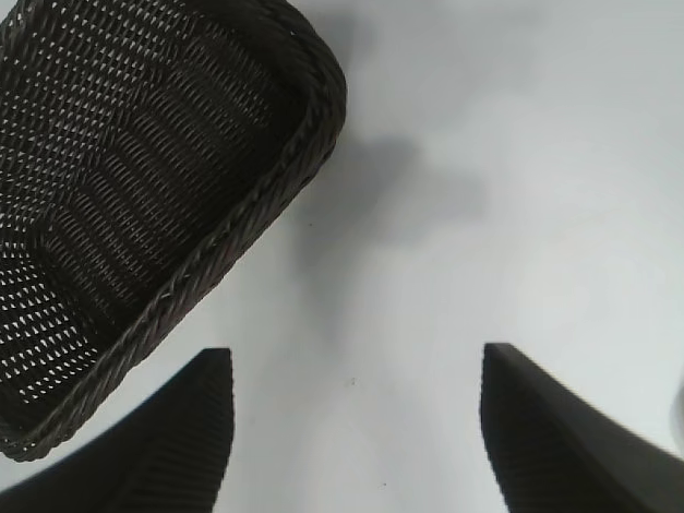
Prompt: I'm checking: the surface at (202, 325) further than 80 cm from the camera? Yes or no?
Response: no

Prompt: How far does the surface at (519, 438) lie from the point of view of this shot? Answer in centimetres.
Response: 9.8

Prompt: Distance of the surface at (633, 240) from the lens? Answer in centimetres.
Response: 27.9

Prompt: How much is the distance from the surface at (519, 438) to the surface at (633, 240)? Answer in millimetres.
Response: 217

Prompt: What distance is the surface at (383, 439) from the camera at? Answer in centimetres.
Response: 31.5

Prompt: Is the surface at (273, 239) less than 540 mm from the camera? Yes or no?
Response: yes

